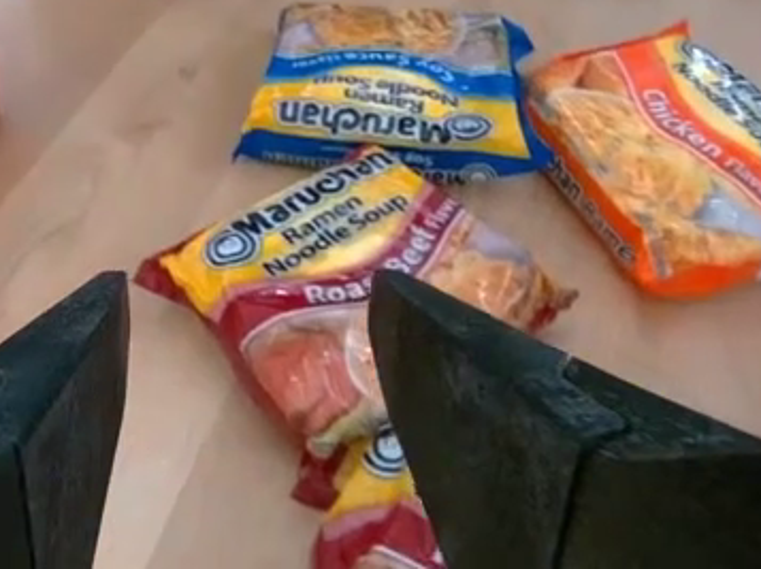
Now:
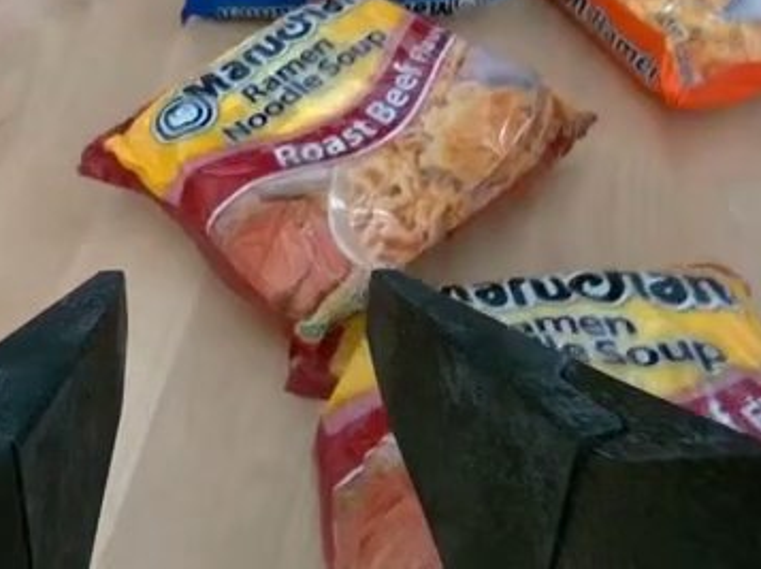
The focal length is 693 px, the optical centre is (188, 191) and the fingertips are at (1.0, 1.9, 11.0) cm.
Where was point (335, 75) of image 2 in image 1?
[361, 230]
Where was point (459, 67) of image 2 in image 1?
[465, 237]
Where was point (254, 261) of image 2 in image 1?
[278, 381]
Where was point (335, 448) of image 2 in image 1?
[332, 552]
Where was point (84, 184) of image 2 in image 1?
[137, 292]
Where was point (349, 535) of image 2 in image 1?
out of view
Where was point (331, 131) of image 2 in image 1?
[354, 277]
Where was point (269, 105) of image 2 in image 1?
[304, 248]
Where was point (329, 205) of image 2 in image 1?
[346, 342]
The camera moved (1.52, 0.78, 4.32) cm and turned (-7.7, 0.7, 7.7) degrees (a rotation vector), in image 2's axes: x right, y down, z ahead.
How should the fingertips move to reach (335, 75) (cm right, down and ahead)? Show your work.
Match in image 1: (361, 230)
Lens distortion: small
With the camera's turn undone = (361, 230) rotated by (7.7, -0.7, -7.7) degrees = (350, 114)
Parallax in y = 114 - 75 = 39 px
Pixels from centre = 114 - 191 = -77 px
Depth = (focal length * move down - pixels from centre * move ahead) / parallax = (693 * 0.78 - (-77) * 4.32) / 39 = (540.54 - (-332.64)) / 39 = 873.18 / 39 = 22.4 cm
Right of the camera = (x - centre x) * depth / focal length = (335 - 188) * 22.4 / 693 = 4.8 cm
Down from the camera = (y - centre y) * depth / focal length = (75 - 191) * 22.4 / 693 = -3.7 cm
From the fingertips = (right, down, depth) - fingertips = (4.8, -3.7, 22.4) - (1.0, 1.9, 11.0) = (3.8, -5.6, 11.4) cm
Would the fingertips close on that exact spot? no
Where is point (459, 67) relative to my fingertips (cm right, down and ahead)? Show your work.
Match in image 1: (465, 237)
Lens distortion: small
With the camera's turn undone = (465, 237) rotated by (7.7, -0.7, -7.7) degrees = (454, 107)
Parallax in y = 107 - 67 = 40 px
Pixels from centre = 107 - 191 = -84 px
Depth = (focal length * move down - pixels from centre * move ahead) / parallax = (693 * 0.78 - (-84) * 4.32) / 40 = (540.54 - (-362.88)) / 40 = 903.42 / 40 = 22.6 cm
Right of the camera = (x - centre x) * depth / focal length = (459 - 188) * 22.6 / 693 = 8.8 cm
Down from the camera = (y - centre y) * depth / focal length = (67 - 191) * 22.6 / 693 = -4.0 cm
From the fingertips = (right, down, depth) - fingertips = (8.8, -4.0, 22.6) - (1.0, 1.9, 11.0) = (7.8, -5.9, 11.6) cm
Would the fingertips close on that exact spot? no
